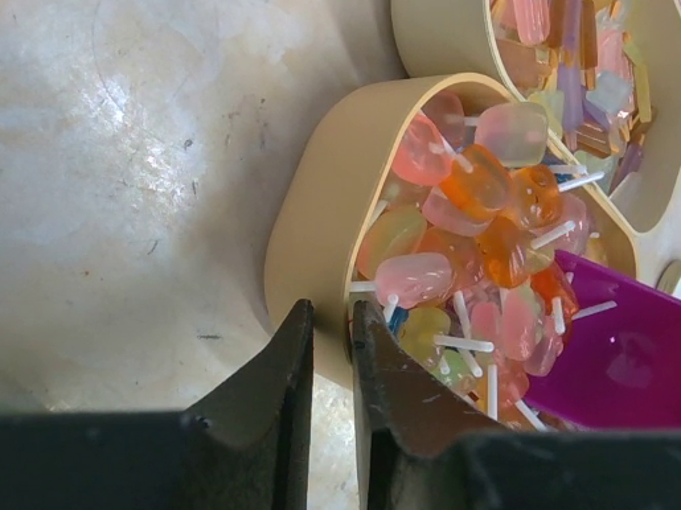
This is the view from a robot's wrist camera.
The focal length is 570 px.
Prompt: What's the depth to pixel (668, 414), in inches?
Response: The estimated depth of pixel (668, 414) from the camera is 8.4 in.

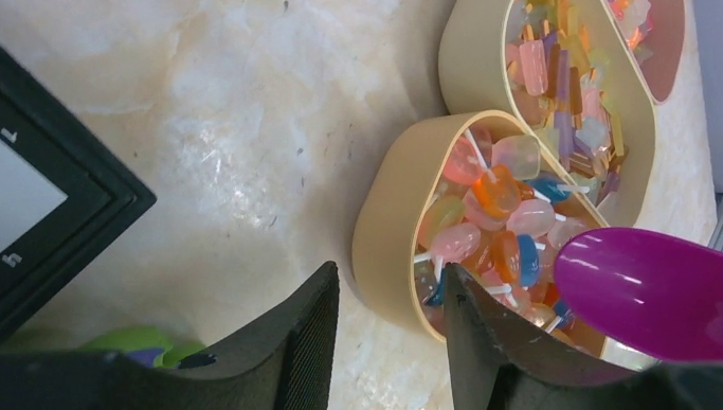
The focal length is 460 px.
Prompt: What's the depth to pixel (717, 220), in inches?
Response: The estimated depth of pixel (717, 220) from the camera is 22.7 in.

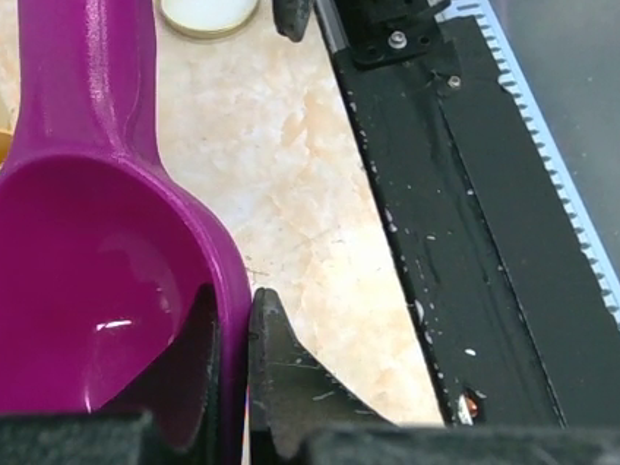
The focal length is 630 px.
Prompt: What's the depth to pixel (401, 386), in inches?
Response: The estimated depth of pixel (401, 386) from the camera is 15.6 in.

